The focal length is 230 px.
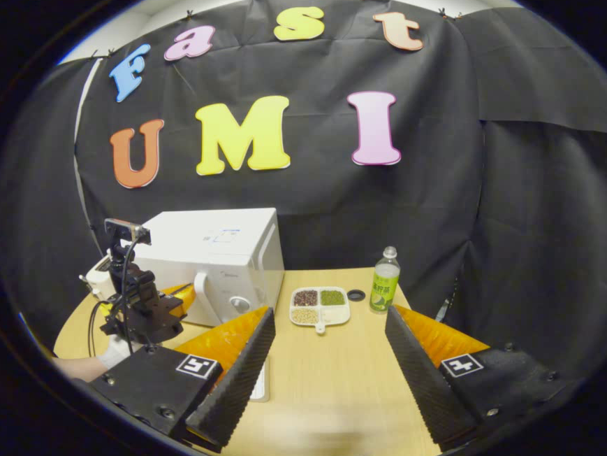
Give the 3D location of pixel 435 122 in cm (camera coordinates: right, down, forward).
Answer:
(46.4, -43.1, 61.1)

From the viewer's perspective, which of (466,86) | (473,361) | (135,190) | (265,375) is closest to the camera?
(473,361)

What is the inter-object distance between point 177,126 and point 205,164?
21.5 centimetres

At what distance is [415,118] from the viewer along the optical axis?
24.29 inches

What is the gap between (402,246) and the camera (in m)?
0.818

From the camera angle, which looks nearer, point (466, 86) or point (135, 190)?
point (466, 86)

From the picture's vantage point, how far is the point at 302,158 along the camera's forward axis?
72.2 cm

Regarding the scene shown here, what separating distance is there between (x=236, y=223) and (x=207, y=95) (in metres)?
0.579

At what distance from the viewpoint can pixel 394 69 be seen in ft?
1.797

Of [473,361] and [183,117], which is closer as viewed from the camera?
[473,361]

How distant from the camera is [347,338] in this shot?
0.456 meters

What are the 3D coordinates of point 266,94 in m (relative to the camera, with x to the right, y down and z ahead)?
(-0.142, -0.527, 0.646)

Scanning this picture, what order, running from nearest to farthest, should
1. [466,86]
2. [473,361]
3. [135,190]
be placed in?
[473,361] < [466,86] < [135,190]

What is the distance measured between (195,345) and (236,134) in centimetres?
78.1

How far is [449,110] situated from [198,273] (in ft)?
3.161

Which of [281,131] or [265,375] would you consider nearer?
[265,375]

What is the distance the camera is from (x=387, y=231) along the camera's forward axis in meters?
0.798

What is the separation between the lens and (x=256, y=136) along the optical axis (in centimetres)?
70.8

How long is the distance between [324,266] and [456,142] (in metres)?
0.762

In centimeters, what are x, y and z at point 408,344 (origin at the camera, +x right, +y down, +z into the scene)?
(5.2, 6.8, 9.0)

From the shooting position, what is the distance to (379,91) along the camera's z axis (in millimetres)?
595

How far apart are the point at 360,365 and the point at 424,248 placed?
62.6 centimetres

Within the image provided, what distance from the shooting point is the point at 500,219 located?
0.581 metres
